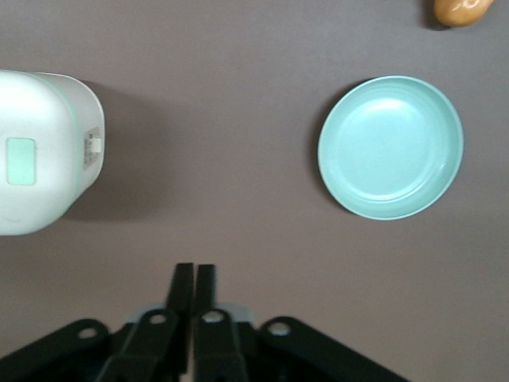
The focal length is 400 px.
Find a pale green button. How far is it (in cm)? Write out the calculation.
Position in the image: (21, 148)
Edge pixels: (21, 138), (21, 184)
Size in pixels = 184 - 138 = 46 px
Actual size ≈ 4.4 cm
Distance = focal length × actual size / size in pixels = 400 × 4.4 / 46 = 38.3 cm
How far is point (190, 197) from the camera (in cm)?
56.3
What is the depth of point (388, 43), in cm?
53.8
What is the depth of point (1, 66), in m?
0.529
